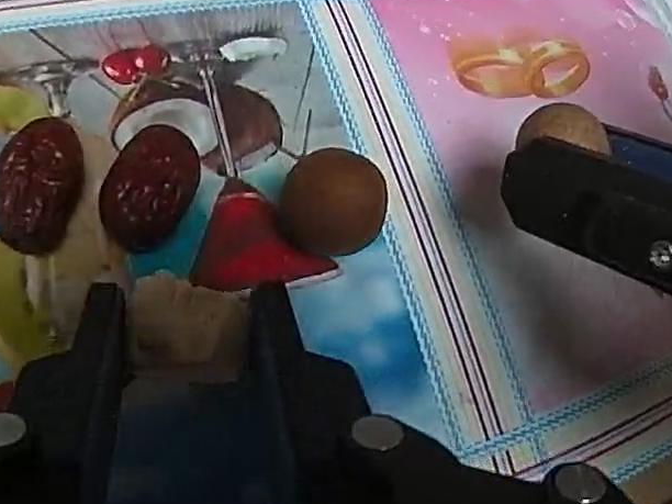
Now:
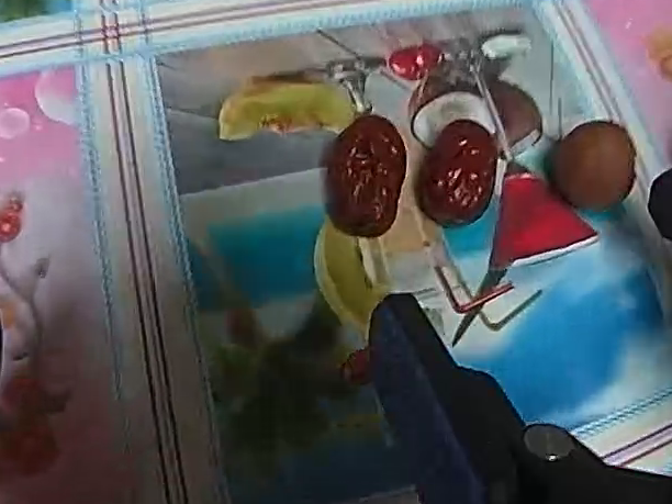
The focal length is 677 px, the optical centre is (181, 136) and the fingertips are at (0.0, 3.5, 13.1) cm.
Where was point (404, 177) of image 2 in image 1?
[82, 189]
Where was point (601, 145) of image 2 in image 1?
[341, 167]
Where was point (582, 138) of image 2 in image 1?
[321, 158]
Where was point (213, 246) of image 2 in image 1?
out of view
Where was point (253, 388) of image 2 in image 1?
out of view
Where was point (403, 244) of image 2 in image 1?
[78, 266]
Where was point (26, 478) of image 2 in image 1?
out of view
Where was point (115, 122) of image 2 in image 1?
out of view
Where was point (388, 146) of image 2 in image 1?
[52, 151]
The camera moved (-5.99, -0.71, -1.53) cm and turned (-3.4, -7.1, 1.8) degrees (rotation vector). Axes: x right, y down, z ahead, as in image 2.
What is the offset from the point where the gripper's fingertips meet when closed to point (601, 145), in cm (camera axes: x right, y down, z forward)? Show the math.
Match in image 1: (341, 167)
Lens distortion: too large to triangulate
Depth ~ 15.0 cm
Right of the camera ~ 10.8 cm
Down from the camera ~ 0.2 cm
Offset = (right, down, depth) - fingertips = (10.8, 0.2, 15.0) - (0.0, 3.5, 13.1) = (10.8, -3.3, 1.9) cm
Between the fingers? no
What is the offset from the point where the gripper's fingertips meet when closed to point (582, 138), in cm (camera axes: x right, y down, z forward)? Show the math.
Match in image 1: (321, 158)
Lens distortion: too large to triangulate
Depth ~ 15.4 cm
Right of the camera ~ 10.4 cm
Down from the camera ~ 0.1 cm
Offset = (right, down, depth) - fingertips = (10.4, 0.1, 15.4) - (0.0, 3.5, 13.1) = (10.4, -3.4, 2.3) cm
Between the fingers? no
